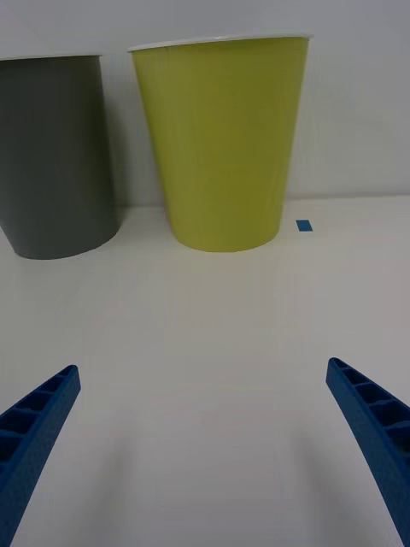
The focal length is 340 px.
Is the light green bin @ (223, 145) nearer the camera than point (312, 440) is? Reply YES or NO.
NO
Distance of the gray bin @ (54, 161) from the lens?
about 15.1 in
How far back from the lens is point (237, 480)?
about 7.9 in
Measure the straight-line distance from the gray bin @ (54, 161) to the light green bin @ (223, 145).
about 7.7 in
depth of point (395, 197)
about 21.7 in
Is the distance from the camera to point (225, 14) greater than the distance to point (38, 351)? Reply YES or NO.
YES
